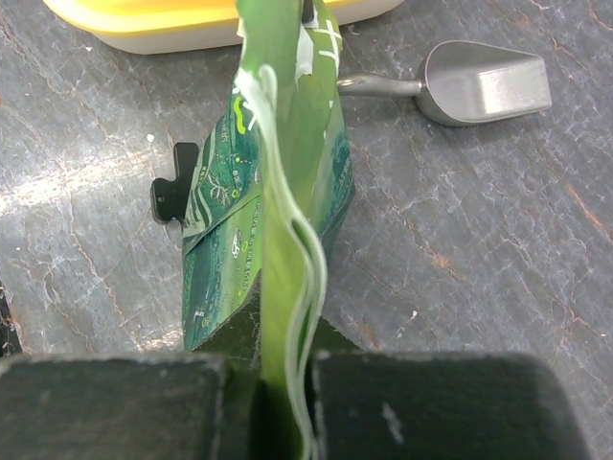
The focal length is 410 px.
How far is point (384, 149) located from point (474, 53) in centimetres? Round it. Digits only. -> 13
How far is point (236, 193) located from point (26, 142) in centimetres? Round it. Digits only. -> 23
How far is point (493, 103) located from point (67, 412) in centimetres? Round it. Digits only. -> 46
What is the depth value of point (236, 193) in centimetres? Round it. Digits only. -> 24
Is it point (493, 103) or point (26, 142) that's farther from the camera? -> point (493, 103)
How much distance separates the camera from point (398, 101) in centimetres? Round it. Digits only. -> 42
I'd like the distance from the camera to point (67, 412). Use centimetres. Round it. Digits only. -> 3
